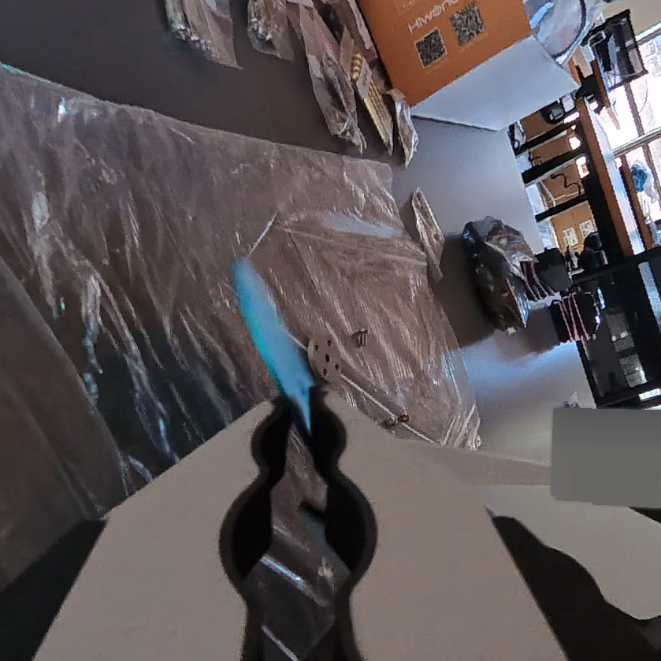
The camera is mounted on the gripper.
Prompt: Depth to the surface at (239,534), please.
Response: 91 mm

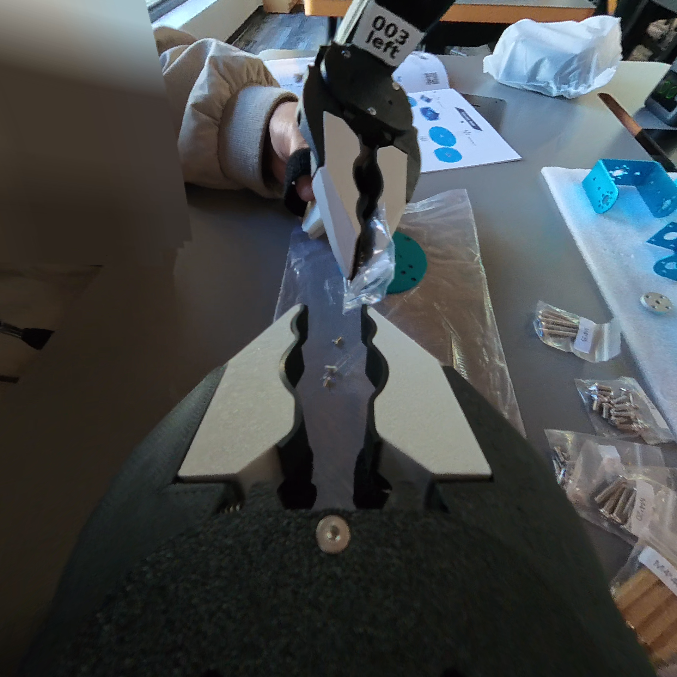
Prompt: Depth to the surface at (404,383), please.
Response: 87 mm

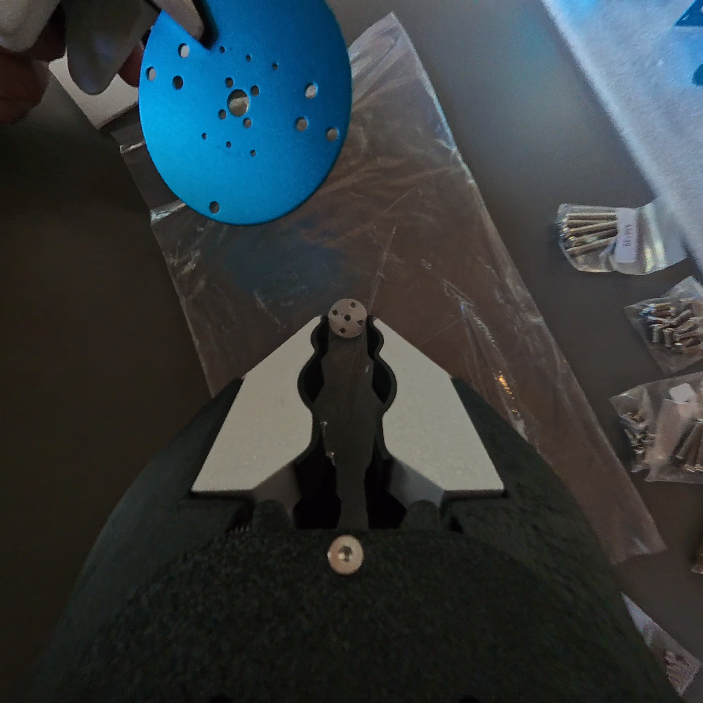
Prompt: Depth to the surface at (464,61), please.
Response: 182 mm

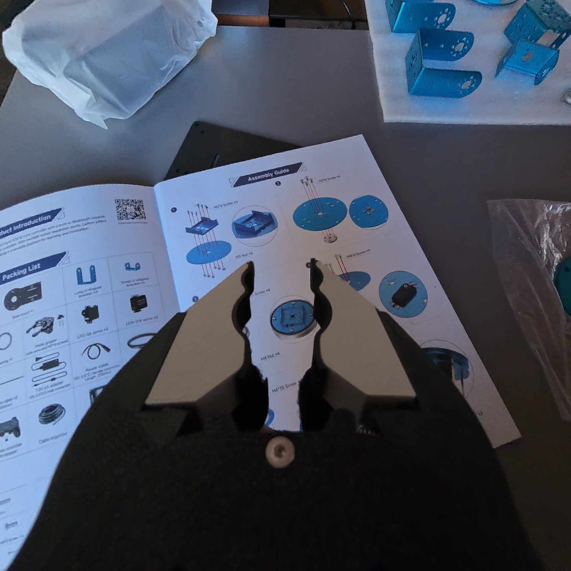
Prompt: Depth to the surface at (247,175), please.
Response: 226 mm

